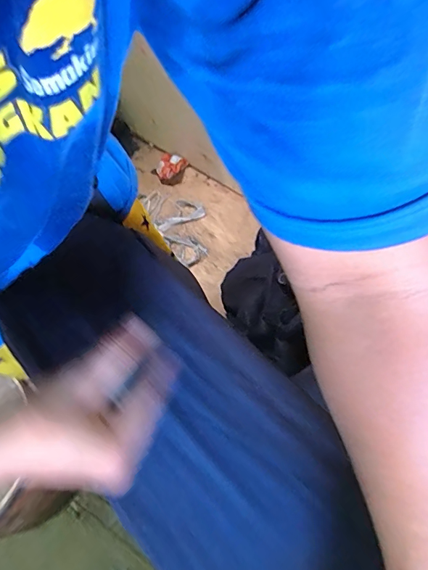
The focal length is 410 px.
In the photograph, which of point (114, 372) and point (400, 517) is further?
point (114, 372)

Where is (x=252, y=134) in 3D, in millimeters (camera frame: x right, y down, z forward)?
(14, -57, 154)

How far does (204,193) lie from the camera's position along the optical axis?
1.646 m

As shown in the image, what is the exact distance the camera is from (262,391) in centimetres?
40.0

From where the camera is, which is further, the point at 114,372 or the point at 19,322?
the point at 19,322

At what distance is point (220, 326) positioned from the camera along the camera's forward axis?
0.429 m

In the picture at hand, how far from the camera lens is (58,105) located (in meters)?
0.186

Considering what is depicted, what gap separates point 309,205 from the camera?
155mm

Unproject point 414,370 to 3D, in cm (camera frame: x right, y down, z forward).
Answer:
(8.7, 3.7, 17.8)

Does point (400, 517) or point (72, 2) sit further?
point (400, 517)

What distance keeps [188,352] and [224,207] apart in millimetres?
1261

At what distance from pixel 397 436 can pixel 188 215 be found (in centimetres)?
146.4

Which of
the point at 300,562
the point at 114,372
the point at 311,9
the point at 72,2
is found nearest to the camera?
the point at 311,9

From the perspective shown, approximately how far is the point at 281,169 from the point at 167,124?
163.7 cm

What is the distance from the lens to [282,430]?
38.5 cm

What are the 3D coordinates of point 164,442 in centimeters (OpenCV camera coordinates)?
(-4.5, 14.1, 36.7)

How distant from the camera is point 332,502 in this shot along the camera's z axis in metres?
0.355

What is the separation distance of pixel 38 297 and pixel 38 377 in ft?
0.260

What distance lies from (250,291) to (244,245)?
17.47 inches

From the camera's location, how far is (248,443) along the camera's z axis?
0.378 meters

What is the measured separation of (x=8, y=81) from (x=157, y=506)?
1.074ft

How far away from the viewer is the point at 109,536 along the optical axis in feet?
3.589

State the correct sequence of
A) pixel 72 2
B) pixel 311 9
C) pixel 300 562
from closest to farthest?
1. pixel 311 9
2. pixel 72 2
3. pixel 300 562
